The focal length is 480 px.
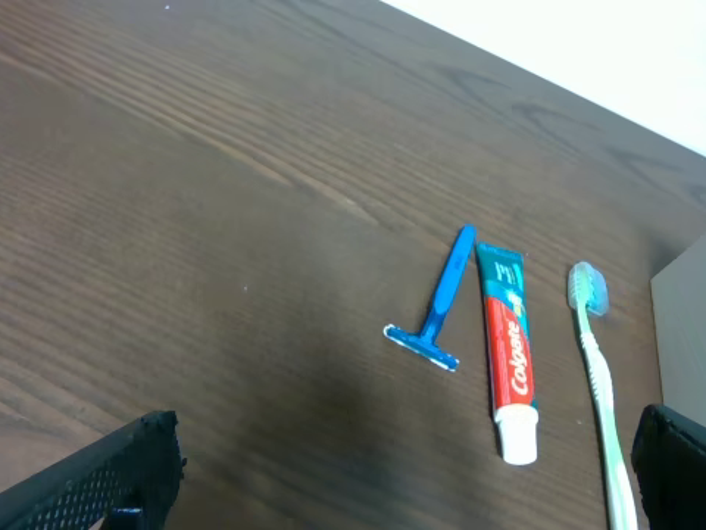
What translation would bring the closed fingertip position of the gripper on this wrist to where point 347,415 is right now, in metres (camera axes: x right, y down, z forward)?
(-0.010, 0.038, 0.134)

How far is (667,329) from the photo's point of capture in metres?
0.31

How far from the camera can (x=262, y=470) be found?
8.07 inches

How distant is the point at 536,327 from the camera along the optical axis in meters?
0.30

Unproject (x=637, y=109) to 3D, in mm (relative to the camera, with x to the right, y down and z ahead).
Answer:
(341, -186, 539)

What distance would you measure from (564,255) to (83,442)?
0.32 m

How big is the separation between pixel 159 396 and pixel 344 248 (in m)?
0.13

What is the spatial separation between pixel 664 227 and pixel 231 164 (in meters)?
0.38

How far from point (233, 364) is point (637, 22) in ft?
1.75

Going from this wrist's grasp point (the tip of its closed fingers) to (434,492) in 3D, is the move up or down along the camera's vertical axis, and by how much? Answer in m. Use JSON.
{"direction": "down", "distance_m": 0.071}

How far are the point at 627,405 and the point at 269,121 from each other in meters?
0.31

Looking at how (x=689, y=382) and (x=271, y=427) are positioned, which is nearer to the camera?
(x=271, y=427)

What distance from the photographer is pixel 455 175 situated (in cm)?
37.3

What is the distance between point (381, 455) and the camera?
0.22 m

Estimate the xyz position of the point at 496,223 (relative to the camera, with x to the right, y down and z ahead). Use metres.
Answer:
(0.108, -0.031, 0.351)

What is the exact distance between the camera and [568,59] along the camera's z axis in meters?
0.53

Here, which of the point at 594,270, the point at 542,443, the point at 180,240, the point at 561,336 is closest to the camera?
the point at 542,443

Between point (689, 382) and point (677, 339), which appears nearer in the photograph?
point (689, 382)

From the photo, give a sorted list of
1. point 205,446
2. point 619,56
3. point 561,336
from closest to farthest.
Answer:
point 205,446 < point 561,336 < point 619,56

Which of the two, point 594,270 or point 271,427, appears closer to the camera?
point 271,427

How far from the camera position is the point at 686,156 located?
524mm

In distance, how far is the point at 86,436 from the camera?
0.649 feet

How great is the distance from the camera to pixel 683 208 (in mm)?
447

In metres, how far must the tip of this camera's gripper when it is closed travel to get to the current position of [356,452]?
0.14

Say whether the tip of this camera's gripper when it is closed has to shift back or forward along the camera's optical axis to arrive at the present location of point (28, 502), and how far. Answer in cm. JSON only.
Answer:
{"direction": "back", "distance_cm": 3.2}

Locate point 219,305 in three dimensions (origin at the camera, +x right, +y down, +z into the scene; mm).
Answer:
(-67, 21, 249)

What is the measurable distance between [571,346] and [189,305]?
0.747ft
